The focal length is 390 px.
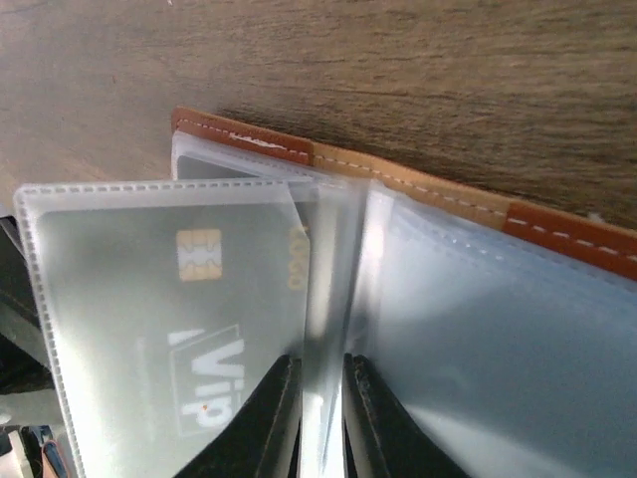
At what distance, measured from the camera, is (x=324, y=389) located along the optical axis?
0.096 meters

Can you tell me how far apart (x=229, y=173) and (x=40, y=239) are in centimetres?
4.3

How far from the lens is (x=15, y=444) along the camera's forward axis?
1.080m

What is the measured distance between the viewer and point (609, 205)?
55 mm

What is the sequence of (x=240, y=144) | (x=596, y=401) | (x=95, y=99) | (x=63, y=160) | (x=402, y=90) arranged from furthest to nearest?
(x=63, y=160) > (x=95, y=99) > (x=240, y=144) > (x=402, y=90) > (x=596, y=401)

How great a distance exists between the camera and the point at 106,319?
7.2cm

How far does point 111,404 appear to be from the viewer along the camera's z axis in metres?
0.081

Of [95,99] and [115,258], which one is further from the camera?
[95,99]

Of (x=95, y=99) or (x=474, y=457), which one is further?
(x=95, y=99)

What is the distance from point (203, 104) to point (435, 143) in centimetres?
8.0

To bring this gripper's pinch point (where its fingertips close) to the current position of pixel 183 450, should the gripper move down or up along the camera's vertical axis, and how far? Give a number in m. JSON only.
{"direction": "down", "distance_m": 0.017}

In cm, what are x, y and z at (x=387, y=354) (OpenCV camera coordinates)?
(1.5, 2.4, 8.1)

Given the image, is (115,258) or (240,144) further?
(240,144)

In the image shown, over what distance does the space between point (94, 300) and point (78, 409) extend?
27mm

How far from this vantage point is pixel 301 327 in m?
0.088

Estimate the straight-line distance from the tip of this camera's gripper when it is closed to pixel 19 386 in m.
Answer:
0.082

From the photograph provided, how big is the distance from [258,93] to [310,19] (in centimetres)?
2.4

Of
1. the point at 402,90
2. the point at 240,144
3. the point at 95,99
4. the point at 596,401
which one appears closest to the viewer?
the point at 596,401

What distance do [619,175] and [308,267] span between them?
2.16 inches

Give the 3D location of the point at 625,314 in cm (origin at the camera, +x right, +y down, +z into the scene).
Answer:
(3.9, 1.0, 4.9)

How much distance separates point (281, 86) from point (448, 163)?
0.048m

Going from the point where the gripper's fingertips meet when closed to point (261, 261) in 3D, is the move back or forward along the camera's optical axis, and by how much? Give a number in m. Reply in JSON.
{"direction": "back", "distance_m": 0.017}

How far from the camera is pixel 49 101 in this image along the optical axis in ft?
0.773

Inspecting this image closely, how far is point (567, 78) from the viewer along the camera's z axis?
5.5cm

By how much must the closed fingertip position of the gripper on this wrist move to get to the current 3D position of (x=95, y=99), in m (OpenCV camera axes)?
(-0.107, -0.101, 0.088)

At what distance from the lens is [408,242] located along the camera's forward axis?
7.0 cm

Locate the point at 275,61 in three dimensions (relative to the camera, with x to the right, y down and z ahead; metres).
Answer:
(-0.010, -0.044, 0.095)
